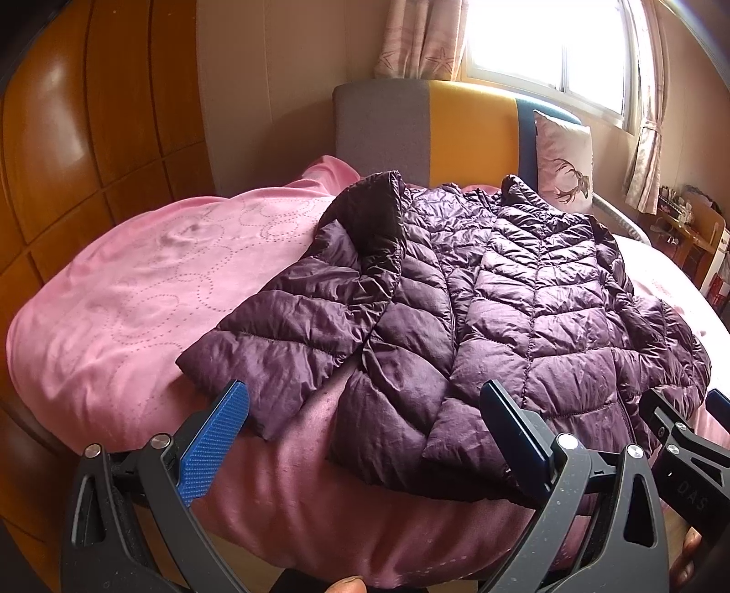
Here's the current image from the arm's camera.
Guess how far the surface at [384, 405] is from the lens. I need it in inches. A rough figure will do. 7 inches.
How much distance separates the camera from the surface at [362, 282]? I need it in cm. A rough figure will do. 28 centimeters.
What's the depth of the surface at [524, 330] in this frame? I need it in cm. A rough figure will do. 19 centimeters.
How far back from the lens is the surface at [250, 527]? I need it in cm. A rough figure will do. 14 centimeters.
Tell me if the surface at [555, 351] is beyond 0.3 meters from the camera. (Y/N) N.
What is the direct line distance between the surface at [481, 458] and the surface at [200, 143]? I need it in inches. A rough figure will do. 65 inches.
